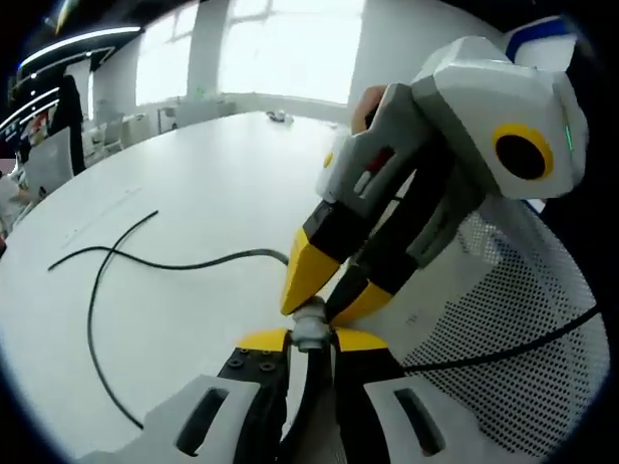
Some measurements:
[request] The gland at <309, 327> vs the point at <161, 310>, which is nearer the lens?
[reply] The gland at <309, 327>
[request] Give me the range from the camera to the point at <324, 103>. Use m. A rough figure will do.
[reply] Approx. 2.03 meters
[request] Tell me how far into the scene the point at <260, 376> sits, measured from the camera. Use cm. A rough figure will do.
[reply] Approx. 6 centimeters
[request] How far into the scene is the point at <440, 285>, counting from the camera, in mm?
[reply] Approx. 332 millimeters
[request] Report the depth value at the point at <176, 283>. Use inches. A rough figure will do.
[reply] Approx. 10 inches
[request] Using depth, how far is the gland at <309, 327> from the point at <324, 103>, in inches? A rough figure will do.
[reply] Approx. 96 inches
